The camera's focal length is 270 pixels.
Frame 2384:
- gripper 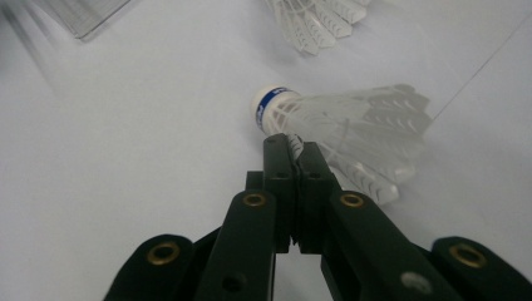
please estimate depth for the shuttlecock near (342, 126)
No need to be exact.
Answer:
The camera sees the shuttlecock near (342, 126) at a depth of 12 centimetres.
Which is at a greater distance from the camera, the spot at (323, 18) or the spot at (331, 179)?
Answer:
Between the spot at (323, 18) and the spot at (331, 179), the more distant from the lens is the spot at (323, 18).
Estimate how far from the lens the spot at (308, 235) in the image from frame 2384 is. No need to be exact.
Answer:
The spot at (308, 235) in the image from frame 2384 sits 8 centimetres from the camera.
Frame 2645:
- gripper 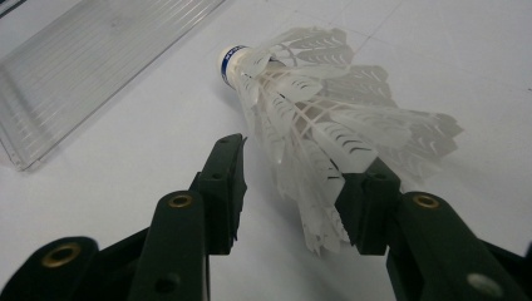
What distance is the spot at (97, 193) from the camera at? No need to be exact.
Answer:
The z-distance from the camera to the spot at (97, 193) is 16 centimetres.
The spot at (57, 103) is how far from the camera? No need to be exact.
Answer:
The scene depth at the spot at (57, 103) is 21 centimetres.
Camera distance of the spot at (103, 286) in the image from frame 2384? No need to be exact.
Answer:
The range from the camera to the spot at (103, 286) in the image from frame 2384 is 14 centimetres.
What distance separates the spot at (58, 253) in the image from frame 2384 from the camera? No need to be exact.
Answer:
As far as I can tell, the spot at (58, 253) in the image from frame 2384 is 15 centimetres from the camera.
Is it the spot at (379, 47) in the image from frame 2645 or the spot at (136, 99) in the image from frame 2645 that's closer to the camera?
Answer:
Out of the spot at (379, 47) in the image from frame 2645 and the spot at (136, 99) in the image from frame 2645, closest to the camera is the spot at (379, 47) in the image from frame 2645.
